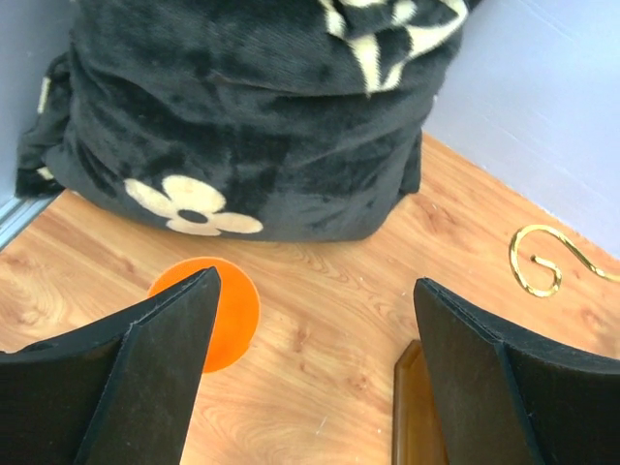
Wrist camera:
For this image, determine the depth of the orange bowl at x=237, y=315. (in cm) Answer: 29.3
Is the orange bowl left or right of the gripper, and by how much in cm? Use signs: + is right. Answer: -6.1
